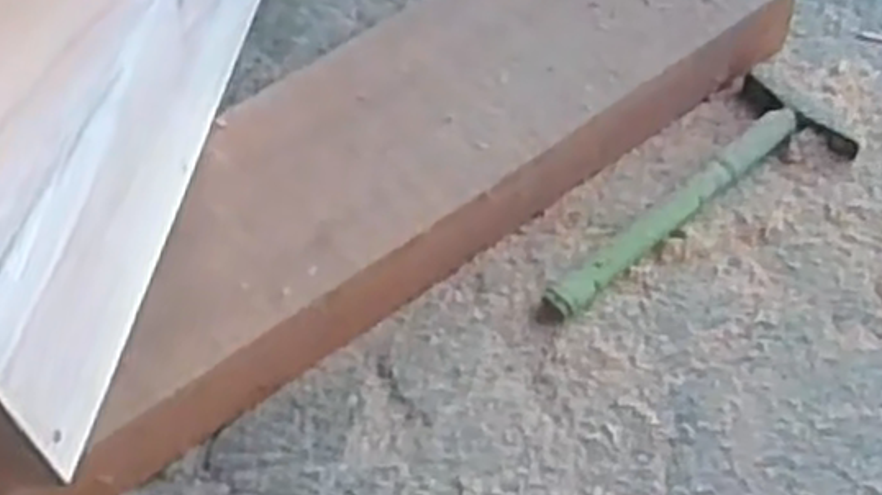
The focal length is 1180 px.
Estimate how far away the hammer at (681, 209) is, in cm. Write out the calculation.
Opposite edges: (541, 312), (854, 135)
Actual span across the view ≈ 22.8 cm
Span in pixels = sqrt((854 - 541)^2 + (312 - 135)^2) = 360 px
Distance = focal length * actual span / span in pixels = 1180 * 22.8 / 360 = 74.7 cm
